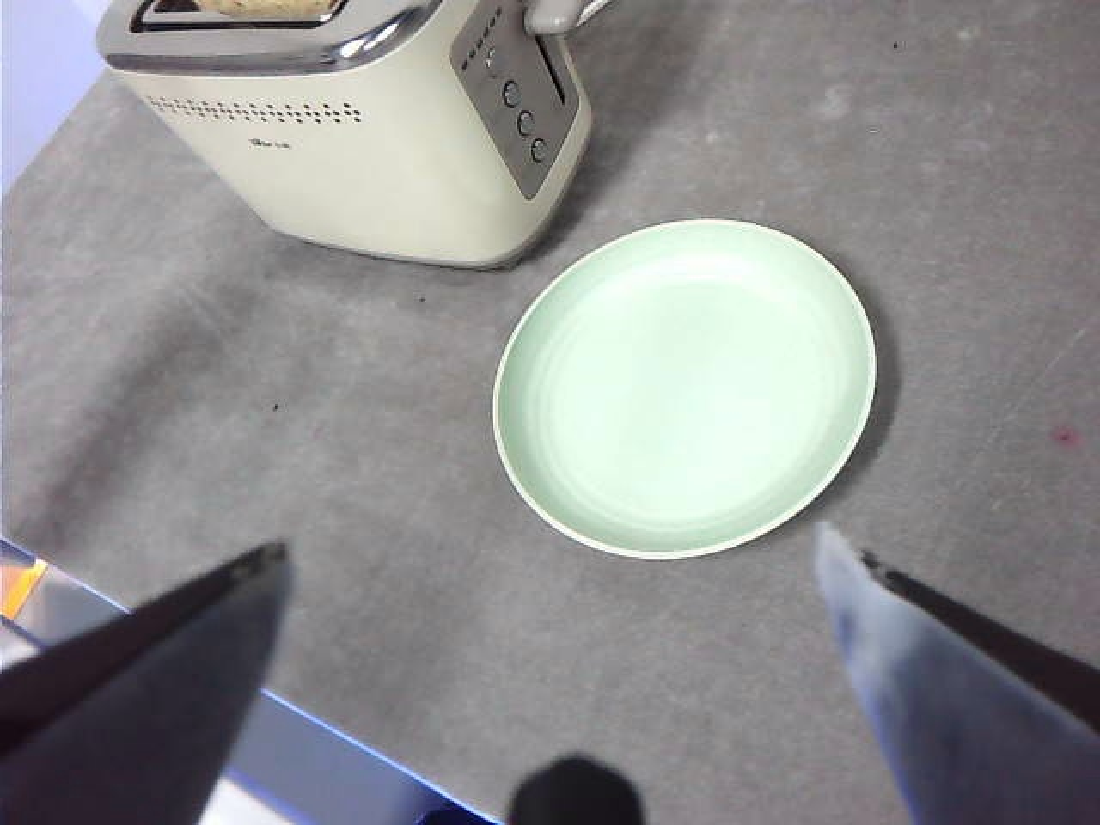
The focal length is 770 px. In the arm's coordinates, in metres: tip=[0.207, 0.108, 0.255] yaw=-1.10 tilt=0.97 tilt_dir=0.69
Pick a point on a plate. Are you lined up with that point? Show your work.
Plate: at (684, 387)
Going straight down, the gripper lands at: (731, 764)
Offset right in the image ~ -0.003 m
Offset up in the image ~ 0.182 m
Image right, in the arm's axes = (cos(yaw), sin(yaw)) = (cos(-1.10), sin(-1.10)) = (0.454, -0.891)
Image up, in the arm's axes = (-sin(yaw), cos(yaw)) = (0.891, 0.454)
Move = offset right * image right + offset up * image up = -0.003 * (0.454, -0.891) + 0.182 * (0.891, 0.454) = (0.161, 0.085) m
Goal = tip + move = (0.207, 0.108) + (0.161, 0.085) = (0.368, 0.193) m
Distance to move = sqrt(0.161**2 + 0.085**2) = 0.182 m
Lined up (within 0.02 m)? 0.182 >= 0.02, so no
